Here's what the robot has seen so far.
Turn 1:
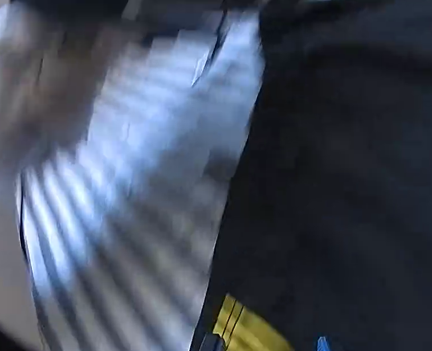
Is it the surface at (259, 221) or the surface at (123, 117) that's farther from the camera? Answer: surface at (123, 117)
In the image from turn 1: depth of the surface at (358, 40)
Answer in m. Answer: 0.250
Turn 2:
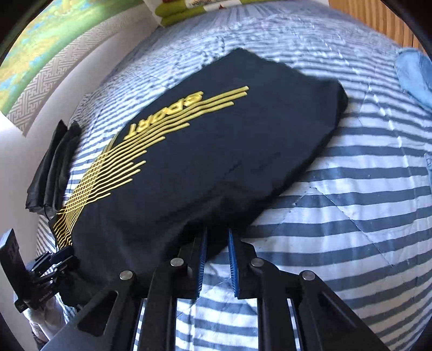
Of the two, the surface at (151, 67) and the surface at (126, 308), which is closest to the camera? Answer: surface at (126, 308)
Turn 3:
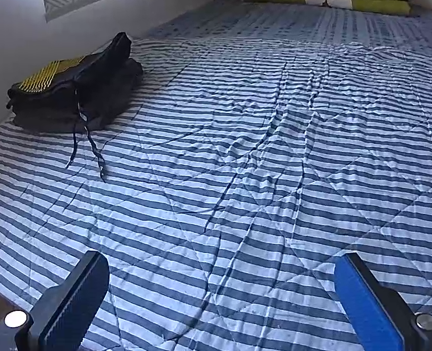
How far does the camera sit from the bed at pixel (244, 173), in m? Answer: 0.427
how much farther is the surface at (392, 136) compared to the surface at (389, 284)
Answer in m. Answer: 0.179
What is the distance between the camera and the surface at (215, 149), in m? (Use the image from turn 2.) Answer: 0.160
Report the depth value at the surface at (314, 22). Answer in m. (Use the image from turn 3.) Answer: 1.054
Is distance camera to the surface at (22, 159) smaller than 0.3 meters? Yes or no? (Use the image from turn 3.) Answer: No.
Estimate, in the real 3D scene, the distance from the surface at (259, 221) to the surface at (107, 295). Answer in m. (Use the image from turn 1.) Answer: 0.106
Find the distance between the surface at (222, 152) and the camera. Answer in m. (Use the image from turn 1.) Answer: 0.233
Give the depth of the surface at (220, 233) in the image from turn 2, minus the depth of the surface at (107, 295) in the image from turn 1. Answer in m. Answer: -0.073
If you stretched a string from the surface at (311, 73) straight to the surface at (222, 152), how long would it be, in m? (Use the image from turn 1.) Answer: 0.090
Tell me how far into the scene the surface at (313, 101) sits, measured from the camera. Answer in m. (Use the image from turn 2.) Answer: 0.137
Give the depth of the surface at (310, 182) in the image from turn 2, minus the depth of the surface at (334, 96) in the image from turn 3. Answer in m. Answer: -0.443
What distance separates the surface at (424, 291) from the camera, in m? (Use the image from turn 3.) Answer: 0.253
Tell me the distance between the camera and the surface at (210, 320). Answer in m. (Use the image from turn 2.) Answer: 0.108
